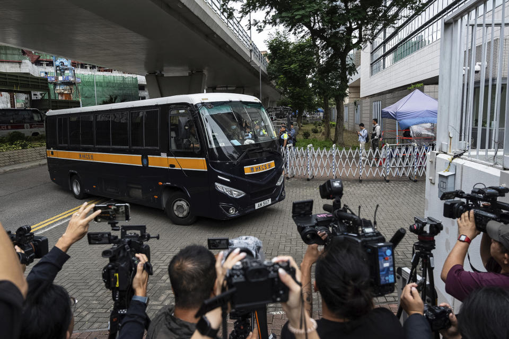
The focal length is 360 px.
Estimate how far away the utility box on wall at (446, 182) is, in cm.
406.2
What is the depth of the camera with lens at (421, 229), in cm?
267.2
